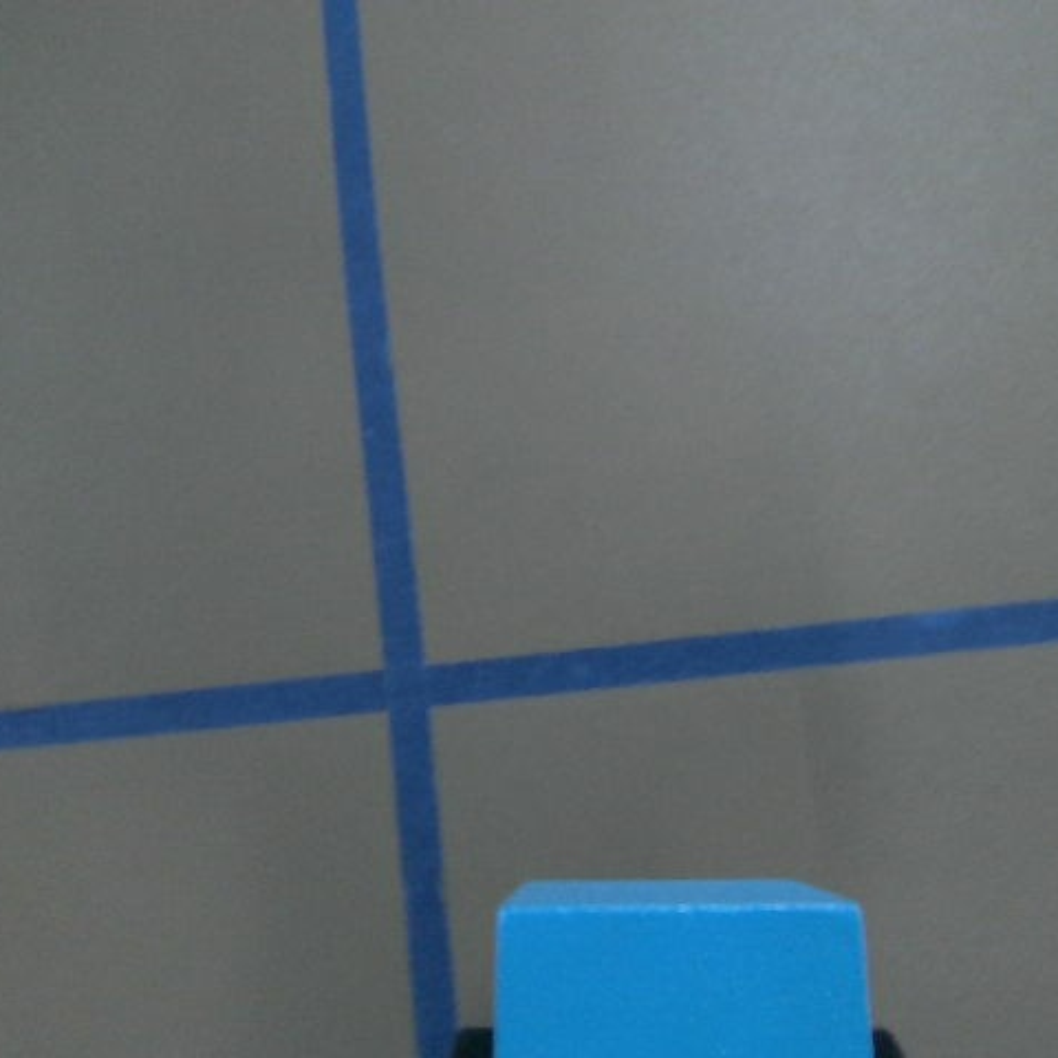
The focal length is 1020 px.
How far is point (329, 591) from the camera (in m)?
0.249
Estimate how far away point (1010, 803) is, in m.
0.228
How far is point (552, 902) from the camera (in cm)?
13.3
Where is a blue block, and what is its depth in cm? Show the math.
Location: (611, 968)
Endpoints: (499, 969), (865, 969)
Apparent span = 865 − 499 = 366 px
Actual span ≈ 4.6 cm
Distance from the camera = focal length × actual span ÷ apparent span = 1020 × 4.6 ÷ 366 = 12.8 cm
